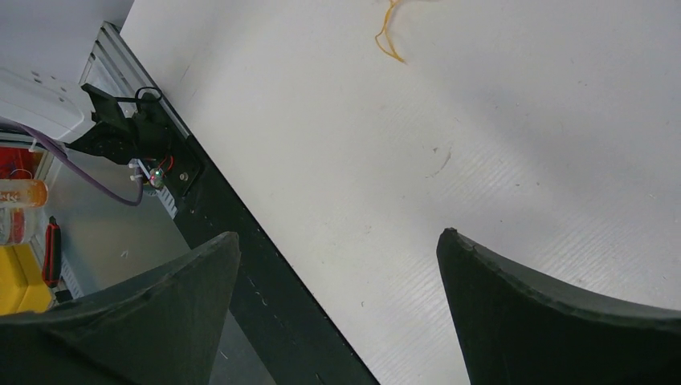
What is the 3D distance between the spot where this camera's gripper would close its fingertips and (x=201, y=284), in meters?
0.06

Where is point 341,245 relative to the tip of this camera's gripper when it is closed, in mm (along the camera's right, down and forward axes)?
(2, 42, 266)

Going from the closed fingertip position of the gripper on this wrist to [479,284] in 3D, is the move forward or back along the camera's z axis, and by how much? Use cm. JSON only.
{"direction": "back", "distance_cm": 4.4}

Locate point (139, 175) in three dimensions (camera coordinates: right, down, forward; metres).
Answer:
(-0.355, -0.036, 0.606)

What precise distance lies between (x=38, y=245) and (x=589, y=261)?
3.502 feet

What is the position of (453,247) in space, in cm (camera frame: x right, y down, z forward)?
(4.2, 1.9, 12.8)

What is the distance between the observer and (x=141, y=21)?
0.60m

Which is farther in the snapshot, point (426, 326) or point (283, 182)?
point (283, 182)

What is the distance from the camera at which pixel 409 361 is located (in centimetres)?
37.8

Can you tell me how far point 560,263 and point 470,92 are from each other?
0.18m

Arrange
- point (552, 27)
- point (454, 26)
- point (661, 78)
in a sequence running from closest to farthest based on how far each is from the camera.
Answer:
point (661, 78) → point (552, 27) → point (454, 26)

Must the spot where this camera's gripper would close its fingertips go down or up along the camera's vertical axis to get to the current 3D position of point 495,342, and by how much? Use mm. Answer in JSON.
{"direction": "down", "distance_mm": 23}

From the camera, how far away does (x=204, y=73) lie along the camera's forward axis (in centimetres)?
52.7

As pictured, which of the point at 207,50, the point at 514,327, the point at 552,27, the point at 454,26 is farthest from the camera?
the point at 207,50

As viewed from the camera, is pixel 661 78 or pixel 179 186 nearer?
pixel 661 78

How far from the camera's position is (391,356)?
15.25 inches

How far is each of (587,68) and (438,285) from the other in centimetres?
24.1

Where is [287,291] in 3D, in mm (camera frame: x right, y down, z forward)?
(-70, 127, 457)

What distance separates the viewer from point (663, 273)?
273 millimetres

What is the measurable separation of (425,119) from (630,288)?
232 mm

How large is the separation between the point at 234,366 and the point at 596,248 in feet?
1.57

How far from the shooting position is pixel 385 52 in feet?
1.26

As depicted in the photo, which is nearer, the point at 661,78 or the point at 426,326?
the point at 661,78

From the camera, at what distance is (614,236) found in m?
0.29

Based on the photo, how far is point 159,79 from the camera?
582 millimetres

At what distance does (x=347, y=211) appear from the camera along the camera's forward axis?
41.2 centimetres

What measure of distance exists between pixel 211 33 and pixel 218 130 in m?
0.15
